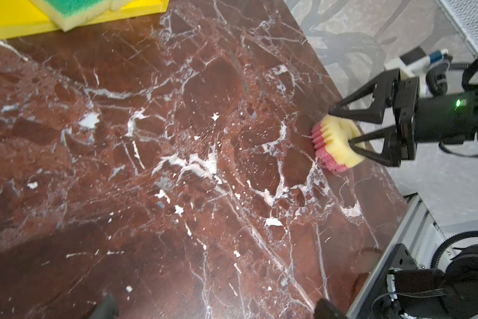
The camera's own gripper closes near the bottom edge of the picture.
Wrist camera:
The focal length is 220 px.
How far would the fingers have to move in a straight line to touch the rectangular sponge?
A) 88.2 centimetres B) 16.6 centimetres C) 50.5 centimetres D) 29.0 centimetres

D

